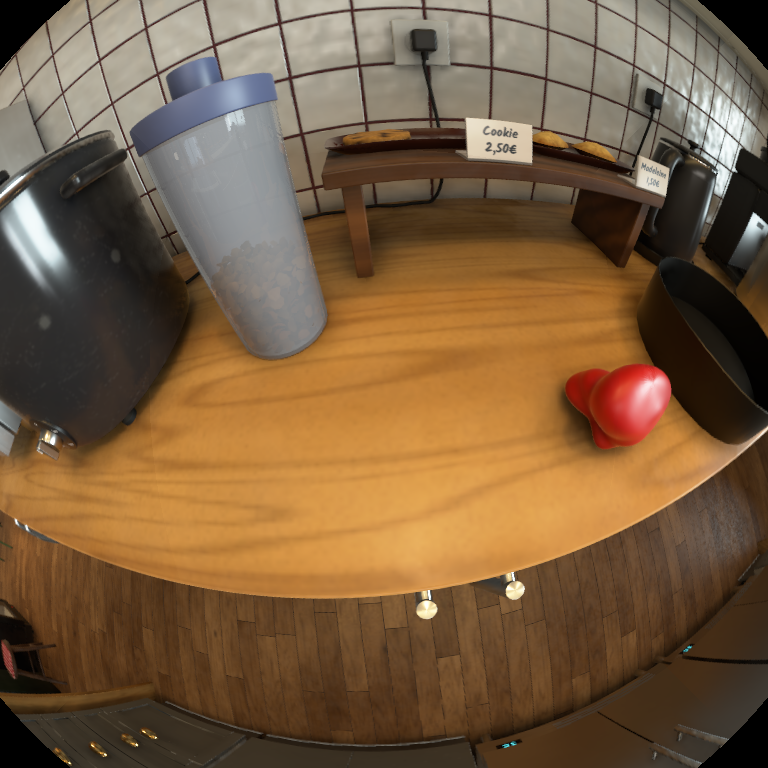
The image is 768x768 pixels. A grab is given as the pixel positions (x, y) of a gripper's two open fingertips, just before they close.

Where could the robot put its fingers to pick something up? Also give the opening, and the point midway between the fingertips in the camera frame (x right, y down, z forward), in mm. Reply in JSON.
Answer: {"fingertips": [[619, 362], [623, 458]], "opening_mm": 82, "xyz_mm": [169, 16, 164]}

